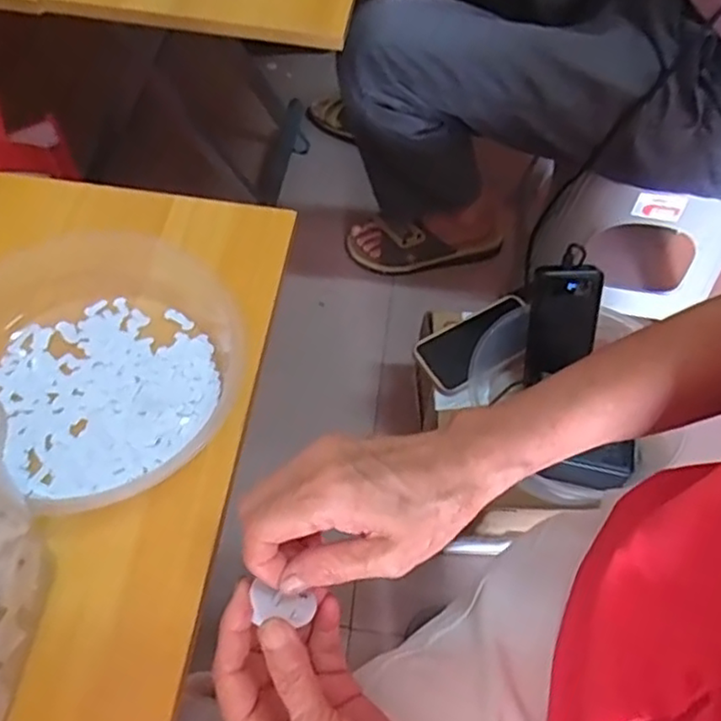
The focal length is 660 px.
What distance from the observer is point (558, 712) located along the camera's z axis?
35.0 cm

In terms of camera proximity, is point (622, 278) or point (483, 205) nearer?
point (483, 205)

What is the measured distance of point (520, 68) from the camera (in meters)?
0.71

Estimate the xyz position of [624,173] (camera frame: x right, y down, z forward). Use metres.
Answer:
(0.325, -0.230, 0.812)

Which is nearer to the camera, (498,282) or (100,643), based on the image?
(100,643)

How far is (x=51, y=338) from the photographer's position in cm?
43.7

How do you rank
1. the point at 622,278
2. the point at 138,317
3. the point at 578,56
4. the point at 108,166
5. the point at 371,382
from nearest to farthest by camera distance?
the point at 138,317, the point at 578,56, the point at 371,382, the point at 108,166, the point at 622,278

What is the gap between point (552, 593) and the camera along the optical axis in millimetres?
422

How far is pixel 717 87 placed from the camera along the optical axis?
2.310 ft

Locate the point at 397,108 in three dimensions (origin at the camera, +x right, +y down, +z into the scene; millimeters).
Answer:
(42, -286, 749)

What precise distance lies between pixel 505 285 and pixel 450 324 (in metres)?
0.33

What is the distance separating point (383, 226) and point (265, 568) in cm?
87.2

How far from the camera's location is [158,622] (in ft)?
1.15

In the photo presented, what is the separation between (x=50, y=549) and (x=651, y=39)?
76.4 centimetres

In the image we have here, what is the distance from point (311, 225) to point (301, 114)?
0.749 ft

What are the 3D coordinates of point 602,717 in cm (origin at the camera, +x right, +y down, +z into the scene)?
(12.4, 18.3, 33.8)

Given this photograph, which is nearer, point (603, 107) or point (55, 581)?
point (55, 581)

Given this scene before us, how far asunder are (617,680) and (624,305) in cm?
75.6

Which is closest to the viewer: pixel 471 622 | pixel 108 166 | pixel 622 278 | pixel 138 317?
pixel 471 622

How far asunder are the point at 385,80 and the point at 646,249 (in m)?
0.70

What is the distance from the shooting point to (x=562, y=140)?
76.4 cm

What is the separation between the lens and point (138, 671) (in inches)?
13.28

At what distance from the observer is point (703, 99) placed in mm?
713
